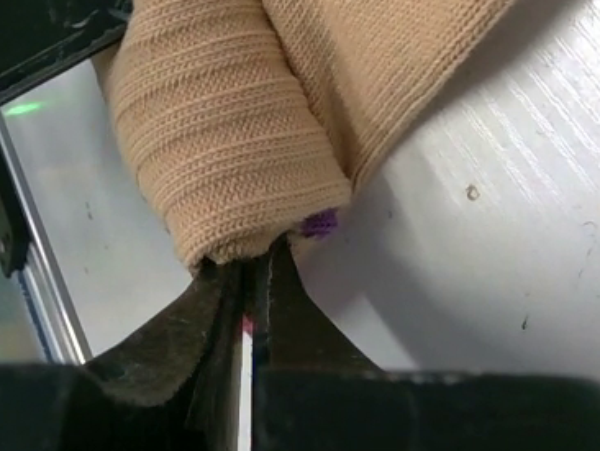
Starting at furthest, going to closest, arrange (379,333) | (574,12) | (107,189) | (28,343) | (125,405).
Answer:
(28,343)
(107,189)
(379,333)
(574,12)
(125,405)

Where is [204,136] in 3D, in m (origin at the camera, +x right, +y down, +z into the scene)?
(-0.019, -0.017, 0.123)

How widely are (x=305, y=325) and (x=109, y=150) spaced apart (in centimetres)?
18.2

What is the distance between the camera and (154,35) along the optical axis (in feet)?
0.412

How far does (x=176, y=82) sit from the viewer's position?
125 millimetres

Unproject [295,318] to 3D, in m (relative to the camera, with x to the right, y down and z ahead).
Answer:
(-0.001, 0.013, 0.095)

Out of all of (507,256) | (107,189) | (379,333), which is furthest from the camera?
(107,189)

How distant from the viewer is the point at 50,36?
12.8cm

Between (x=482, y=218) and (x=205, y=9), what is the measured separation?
6.8 centimetres

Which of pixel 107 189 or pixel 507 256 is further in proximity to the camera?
pixel 107 189

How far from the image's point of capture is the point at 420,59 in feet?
0.357

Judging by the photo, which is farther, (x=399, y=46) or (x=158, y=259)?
(x=158, y=259)

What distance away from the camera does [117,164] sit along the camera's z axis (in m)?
0.249

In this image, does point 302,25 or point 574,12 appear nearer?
point 574,12

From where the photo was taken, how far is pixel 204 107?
12.4cm

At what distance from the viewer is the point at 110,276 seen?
11.48 inches

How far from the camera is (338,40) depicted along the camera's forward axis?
125 mm

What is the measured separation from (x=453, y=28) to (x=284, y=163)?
0.133ft

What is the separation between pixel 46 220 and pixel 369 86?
0.947 feet

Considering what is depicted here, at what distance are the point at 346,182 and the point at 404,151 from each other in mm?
14

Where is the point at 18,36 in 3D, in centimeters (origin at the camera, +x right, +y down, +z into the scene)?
(-5.8, -3.9, 12.7)

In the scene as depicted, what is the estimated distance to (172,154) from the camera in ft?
0.411
